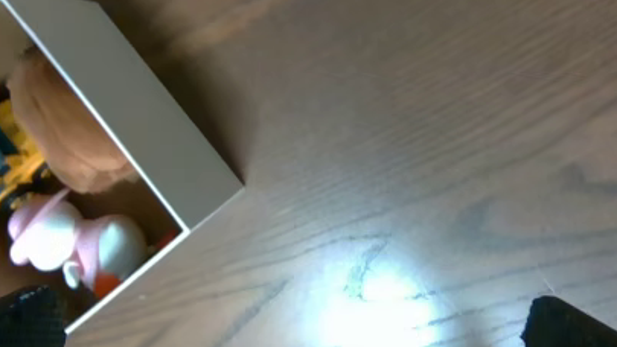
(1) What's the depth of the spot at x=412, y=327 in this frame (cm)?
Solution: 37.5 cm
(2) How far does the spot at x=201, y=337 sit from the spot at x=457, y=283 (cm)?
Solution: 20.9 cm
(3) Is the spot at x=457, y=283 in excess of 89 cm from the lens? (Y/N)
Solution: N
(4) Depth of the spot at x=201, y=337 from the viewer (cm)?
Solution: 41.2 cm
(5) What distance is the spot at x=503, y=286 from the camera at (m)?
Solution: 0.356 m
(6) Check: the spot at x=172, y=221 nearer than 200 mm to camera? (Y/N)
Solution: N
